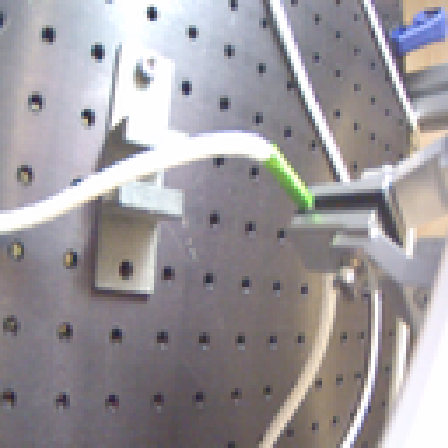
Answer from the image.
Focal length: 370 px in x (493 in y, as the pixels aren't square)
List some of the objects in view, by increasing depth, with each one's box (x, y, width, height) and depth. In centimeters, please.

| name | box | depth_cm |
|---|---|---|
| metal bracket | [94, 46, 88, 248] | 16.8 |
| blue plastic clamp | [388, 7, 60, 49] | 28.9 |

